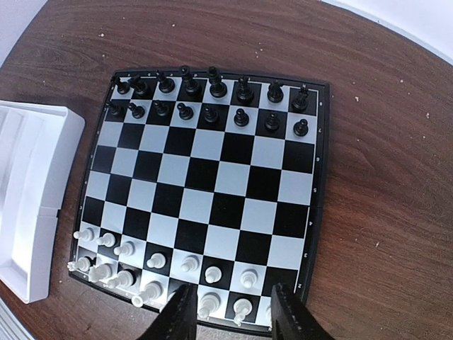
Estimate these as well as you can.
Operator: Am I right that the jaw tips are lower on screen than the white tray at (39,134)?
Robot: yes
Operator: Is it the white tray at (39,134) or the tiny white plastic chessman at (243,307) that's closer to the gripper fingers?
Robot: the tiny white plastic chessman
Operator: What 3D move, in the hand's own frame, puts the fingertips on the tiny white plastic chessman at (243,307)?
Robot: right 0.010 m, down 0.114 m, forward 0.069 m
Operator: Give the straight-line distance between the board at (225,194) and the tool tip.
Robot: about 0.148 m
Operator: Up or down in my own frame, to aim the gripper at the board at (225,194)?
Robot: down
